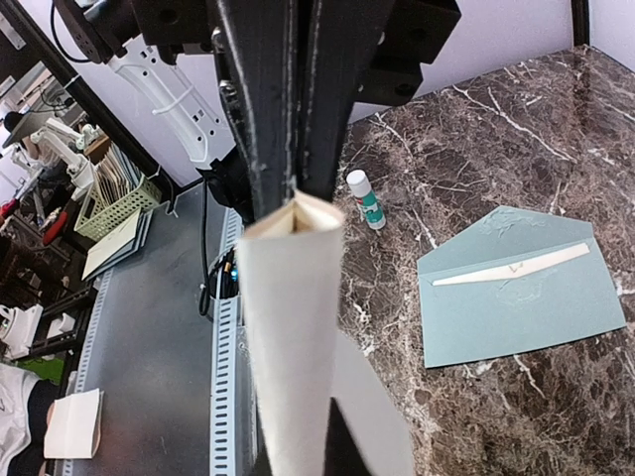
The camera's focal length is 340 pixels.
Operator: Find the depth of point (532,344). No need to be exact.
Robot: Looking through the camera, point (532,344) is about 268 millimetres away.
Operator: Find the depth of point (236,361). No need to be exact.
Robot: Looking through the camera, point (236,361) is about 409 millimetres away.
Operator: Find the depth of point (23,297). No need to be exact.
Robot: Looking through the camera, point (23,297) is about 2038 millimetres away.
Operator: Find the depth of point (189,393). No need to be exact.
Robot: Looking through the camera, point (189,393) is about 410 millimetres away.
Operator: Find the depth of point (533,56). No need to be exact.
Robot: Looking through the camera, point (533,56) is about 532 millimetres away.
